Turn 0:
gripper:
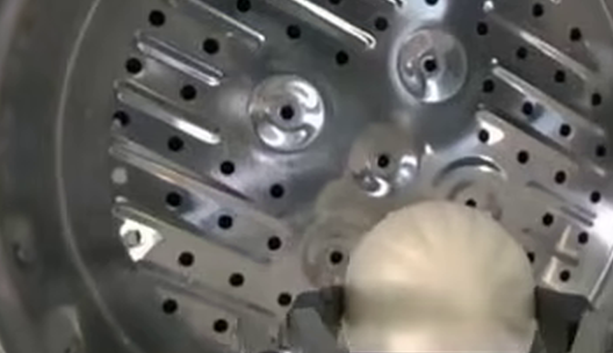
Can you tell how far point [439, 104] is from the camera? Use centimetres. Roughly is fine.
28 centimeters
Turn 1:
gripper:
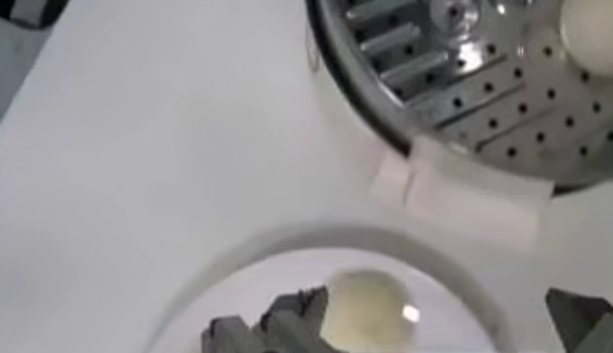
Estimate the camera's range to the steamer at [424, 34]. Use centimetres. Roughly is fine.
38 centimeters
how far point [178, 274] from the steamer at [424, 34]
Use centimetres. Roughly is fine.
28 centimeters
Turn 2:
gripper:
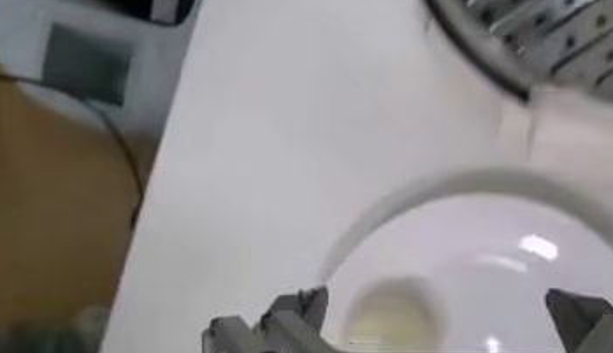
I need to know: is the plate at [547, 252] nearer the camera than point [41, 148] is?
yes
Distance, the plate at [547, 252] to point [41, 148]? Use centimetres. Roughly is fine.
121 centimeters
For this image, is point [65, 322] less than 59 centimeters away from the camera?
no
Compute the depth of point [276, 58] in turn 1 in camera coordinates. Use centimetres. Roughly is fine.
53 centimeters
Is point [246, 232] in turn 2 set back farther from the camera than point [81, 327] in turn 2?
no
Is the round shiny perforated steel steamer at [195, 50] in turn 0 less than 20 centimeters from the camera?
no
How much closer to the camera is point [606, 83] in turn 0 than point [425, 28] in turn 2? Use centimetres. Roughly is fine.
24 centimeters
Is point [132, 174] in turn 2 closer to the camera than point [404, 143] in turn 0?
no
